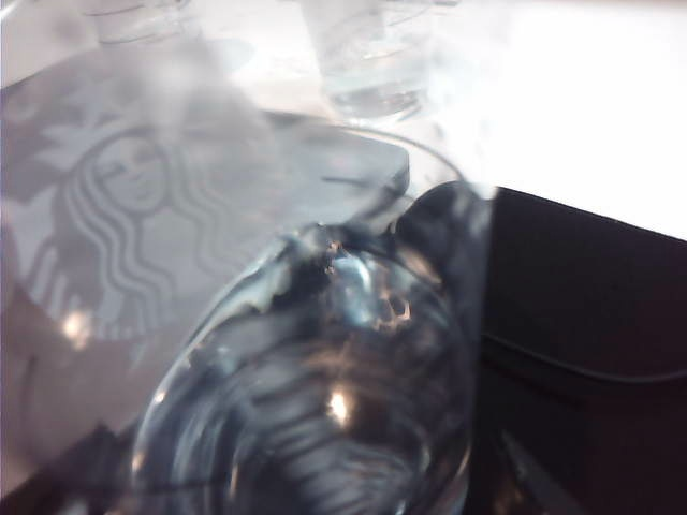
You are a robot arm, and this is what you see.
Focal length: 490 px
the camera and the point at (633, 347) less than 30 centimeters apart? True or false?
true
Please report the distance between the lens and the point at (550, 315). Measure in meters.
~0.160 meters
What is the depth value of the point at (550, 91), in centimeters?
~28.0 centimeters
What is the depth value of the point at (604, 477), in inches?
~4.8 inches
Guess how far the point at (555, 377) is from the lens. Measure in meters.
~0.144 meters
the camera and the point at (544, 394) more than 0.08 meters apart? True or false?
true
